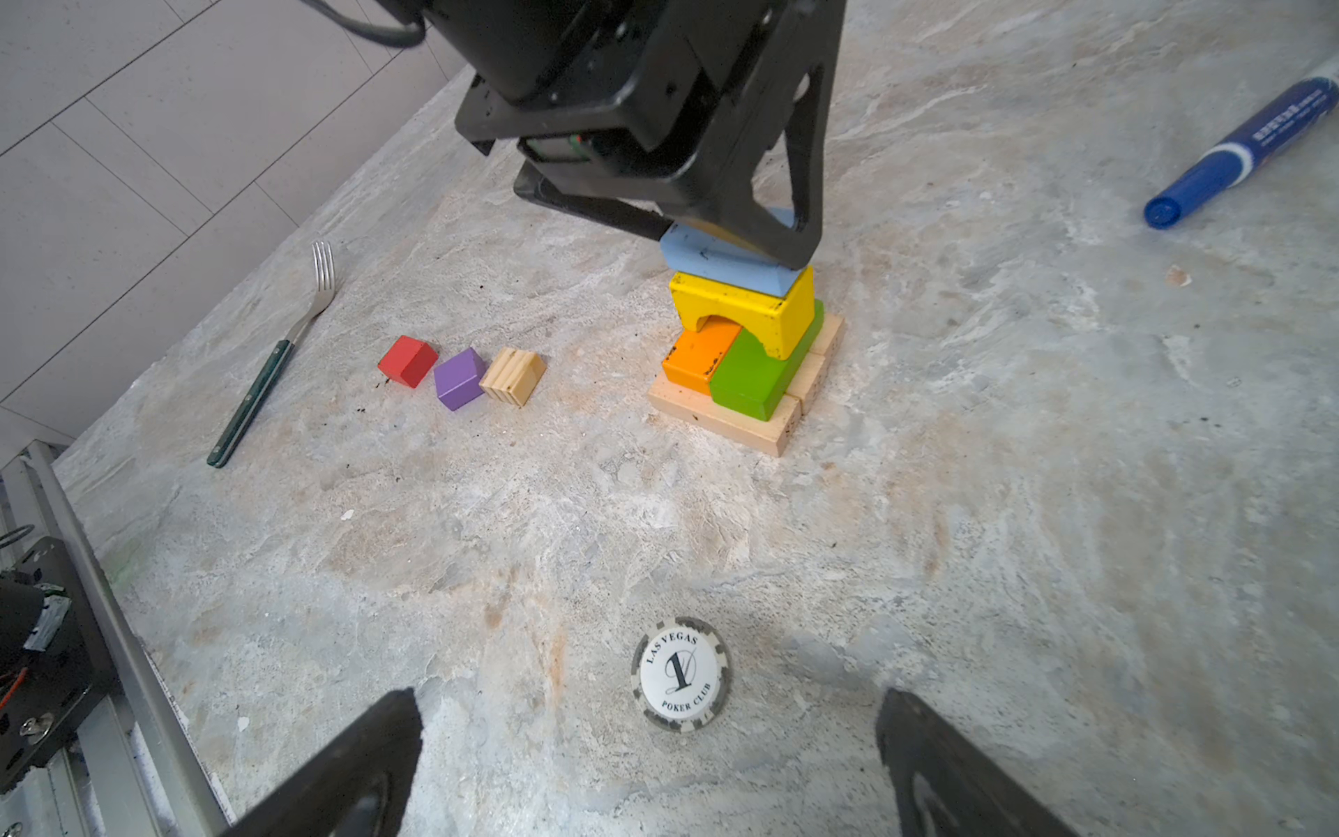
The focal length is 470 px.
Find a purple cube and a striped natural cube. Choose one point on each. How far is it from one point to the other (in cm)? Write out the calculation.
Purple cube: pixel (461, 379), depth ≈ 30.5 cm
Striped natural cube: pixel (513, 377), depth ≈ 28.9 cm
Difference in the image plane ≈ 3.8 cm
Depth difference = 30.5 - 28.9 = 1.6 cm
Straight-line distance = √(difference in the image plane² + depth difference²) = √(3.8² + 1.6²) = 4.1 cm
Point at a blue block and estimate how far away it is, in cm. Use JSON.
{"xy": [717, 257], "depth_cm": 19.2}
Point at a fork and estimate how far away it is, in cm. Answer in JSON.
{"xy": [276, 358], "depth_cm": 40.9}
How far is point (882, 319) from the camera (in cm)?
24.3
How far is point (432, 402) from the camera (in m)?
0.327
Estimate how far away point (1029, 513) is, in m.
0.179
